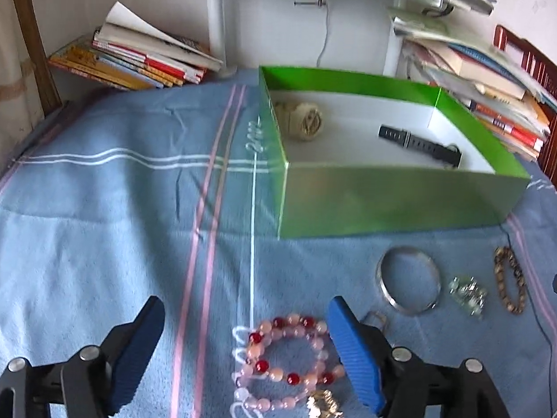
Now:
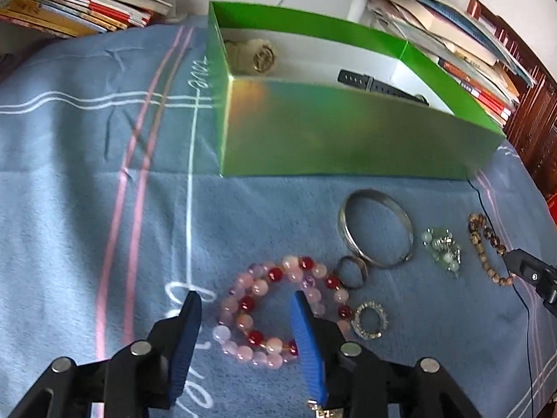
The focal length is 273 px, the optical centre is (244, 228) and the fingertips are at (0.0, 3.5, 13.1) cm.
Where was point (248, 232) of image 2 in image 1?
[300, 286]
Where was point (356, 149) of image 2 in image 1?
[392, 212]
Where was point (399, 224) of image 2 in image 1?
[429, 274]
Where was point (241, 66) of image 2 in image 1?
[292, 131]
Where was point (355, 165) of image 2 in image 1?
[392, 223]
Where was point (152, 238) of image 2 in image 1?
[221, 289]
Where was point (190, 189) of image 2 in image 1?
[253, 249]
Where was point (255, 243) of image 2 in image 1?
[305, 295]
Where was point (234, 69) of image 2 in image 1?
[286, 137]
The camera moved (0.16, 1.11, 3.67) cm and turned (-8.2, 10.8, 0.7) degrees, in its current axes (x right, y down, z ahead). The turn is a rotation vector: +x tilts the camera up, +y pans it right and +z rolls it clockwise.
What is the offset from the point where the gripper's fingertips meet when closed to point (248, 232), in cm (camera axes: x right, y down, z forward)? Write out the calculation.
Match in image 1: (300, 286)
Lens distortion: too large to triangulate
Depth by eye: about 15.8 cm
Right of the camera = (x - centre x) * depth / focal length = (248 - 244) * 15.8 / 273 = 0.2 cm
Down from the camera = (y - centre y) * depth / focal length = (232 - 228) * 15.8 / 273 = 0.2 cm
From the fingertips = (right, down, depth) - fingertips = (0.2, 0.2, 15.8) - (0.0, 3.5, 13.1) = (0.2, -3.3, 2.7) cm
Is that point where the fingertips would close? no
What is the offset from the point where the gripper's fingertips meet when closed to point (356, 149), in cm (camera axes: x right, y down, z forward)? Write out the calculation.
Match in image 1: (392, 212)
Lens distortion: too large to triangulate
Depth by eye: about 16.7 cm
Right of the camera: about 7.6 cm
Down from the camera: about -5.3 cm
From the fingertips = (right, down, depth) - fingertips = (7.6, -5.3, 16.7) - (0.0, 3.5, 13.1) = (7.6, -8.8, 3.6) cm
Is that point where the fingertips would close? no
